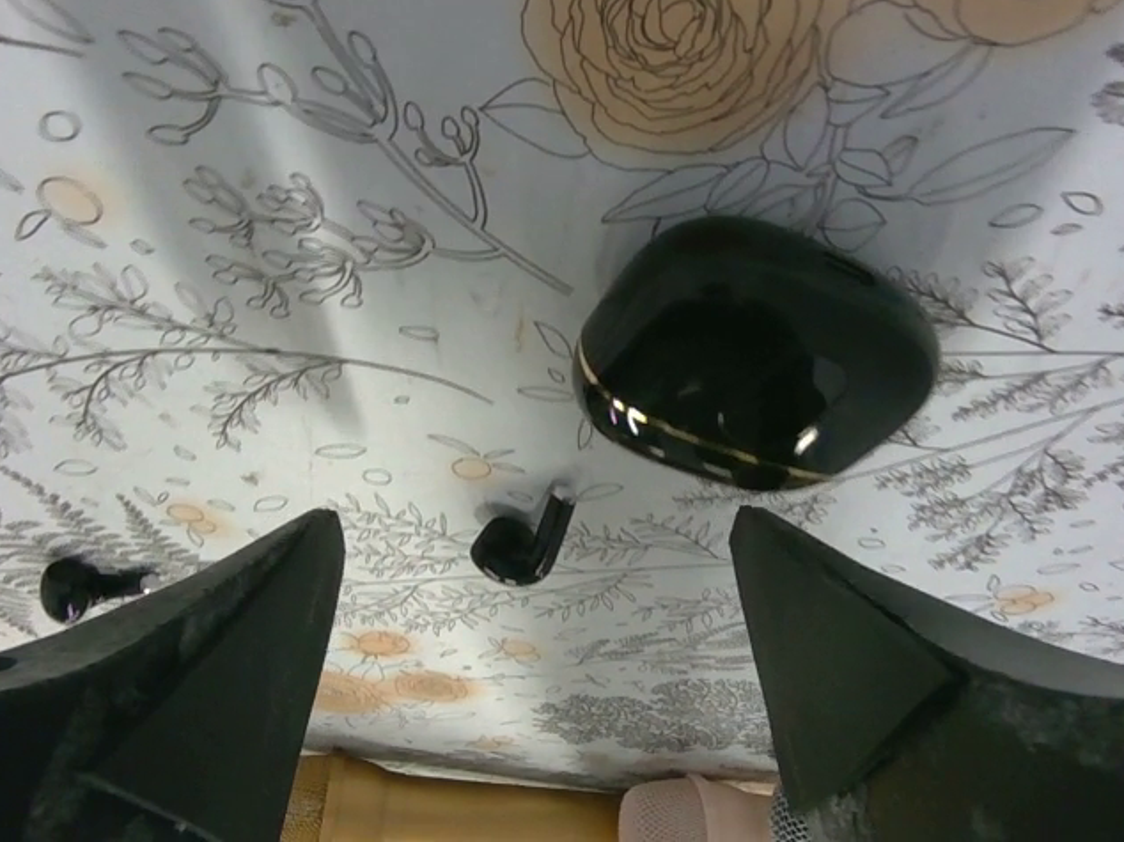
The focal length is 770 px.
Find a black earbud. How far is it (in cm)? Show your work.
Pixel: (515, 550)
Endpoints: (491, 519), (557, 552)
Size in the image = sqrt((557 - 491)**2 + (552 - 519)**2) = 74 px
Real size ~ 1.8 cm
Distance = focal length * real size / size in the image = 770 * 1.8 / 74 = 18.7 cm
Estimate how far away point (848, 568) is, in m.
0.10
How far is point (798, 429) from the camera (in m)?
0.11
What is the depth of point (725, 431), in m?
0.12
